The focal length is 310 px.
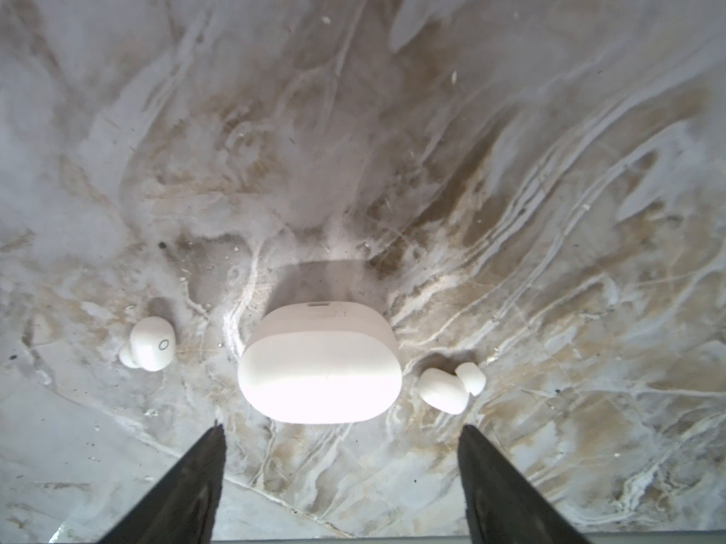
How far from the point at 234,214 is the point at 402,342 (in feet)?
0.273

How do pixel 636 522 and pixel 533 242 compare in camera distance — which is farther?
pixel 636 522

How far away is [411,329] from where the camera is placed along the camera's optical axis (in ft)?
0.425

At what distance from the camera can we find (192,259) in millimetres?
114

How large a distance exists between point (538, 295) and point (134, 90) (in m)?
0.157

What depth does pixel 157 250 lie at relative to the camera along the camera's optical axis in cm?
11.2

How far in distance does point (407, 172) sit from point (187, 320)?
10.5 centimetres

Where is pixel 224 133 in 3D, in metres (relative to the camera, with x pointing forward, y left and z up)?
(0.097, 0.046, 0.042)

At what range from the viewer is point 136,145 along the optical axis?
0.097 m

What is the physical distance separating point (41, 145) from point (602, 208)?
0.193 metres

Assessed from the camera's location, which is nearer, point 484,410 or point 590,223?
point 590,223

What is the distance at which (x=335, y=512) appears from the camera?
18.2cm

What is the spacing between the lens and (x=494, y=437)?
15.7 cm

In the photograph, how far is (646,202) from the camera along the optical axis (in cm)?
11.1

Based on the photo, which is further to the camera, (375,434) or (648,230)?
(375,434)

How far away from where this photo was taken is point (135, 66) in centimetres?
8.8

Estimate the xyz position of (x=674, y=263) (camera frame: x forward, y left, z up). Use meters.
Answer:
(0.120, -0.114, 0.003)

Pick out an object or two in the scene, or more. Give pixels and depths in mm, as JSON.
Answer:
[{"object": "closed white oval charging case", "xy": [318, 365], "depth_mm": 105}]
